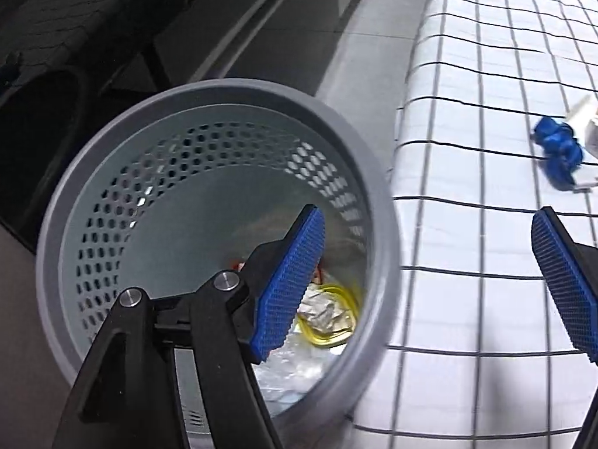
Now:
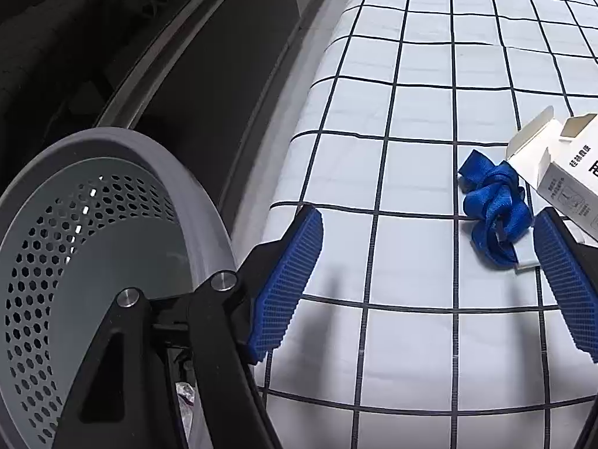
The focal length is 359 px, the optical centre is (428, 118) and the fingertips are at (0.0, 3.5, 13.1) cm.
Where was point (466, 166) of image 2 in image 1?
[539, 124]
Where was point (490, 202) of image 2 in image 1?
[561, 142]
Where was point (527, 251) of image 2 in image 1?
[581, 178]
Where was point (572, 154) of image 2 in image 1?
out of view
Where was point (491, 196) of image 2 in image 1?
[561, 138]
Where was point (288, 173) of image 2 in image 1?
[414, 123]
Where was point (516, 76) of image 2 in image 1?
[562, 75]
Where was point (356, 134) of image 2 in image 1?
[460, 101]
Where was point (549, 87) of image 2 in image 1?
[585, 85]
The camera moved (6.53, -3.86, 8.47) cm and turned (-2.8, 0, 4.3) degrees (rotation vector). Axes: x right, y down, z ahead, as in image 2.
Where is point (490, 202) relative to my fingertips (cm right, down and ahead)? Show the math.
Same point in image 1: (561, 142)
Lens distortion: small
With the camera's turn undone = (561, 142) rotated by (2.8, 0, -4.3) degrees = (562, 114)
Parallax in y = 114 - 202 = -88 px
Pixels from centre = 114 - 118 = -4 px
Depth = (focal length * move down - pixels from centre * move ahead) / parallax = (359 * (-3.86) - (-4) * 8.47) / (-88) = (-1385.74 - (-33.88)) / (-88) = -1351.86 / (-88) = 15.4 cm
Right of the camera = (x - centre x) * depth / focal length = (490 - 428) * 15.4 / 359 = 2.7 cm
Down from the camera = (y - centre y) * depth / focal length = (202 - 118) * 15.4 / 359 = 3.6 cm
From the fingertips = (right, down, depth) - fingertips = (2.7, 3.6, 15.4) - (0.0, 3.5, 13.1) = (2.7, 0.1, 2.3) cm
Between the fingers? no
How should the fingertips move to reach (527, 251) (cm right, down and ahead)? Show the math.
Same point in image 1: (581, 178)
Lens distortion: large, but it has little effect on this depth
With the camera's turn undone = (581, 178) rotated by (2.8, 0, -4.3) degrees = (583, 149)
Parallax in y = 149 - 251 = -102 px
Pixels from centre = 149 - 118 = 31 px
Depth = (focal length * move down - pixels from centre * move ahead) / parallax = (359 * (-3.86) - 31 * 8.47) / (-102) = (-1385.74 - 262.57) / (-102) = -1648.31 / (-102) = 16.2 cm
Right of the camera: about 4.8 cm
Down from the camera: about 6.5 cm
From the fingertips = (right, down, depth) - fingertips = (4.8, 6.5, 16.2) - (0.0, 3.5, 13.1) = (4.8, 3.0, 3.1) cm
Between the fingers? no
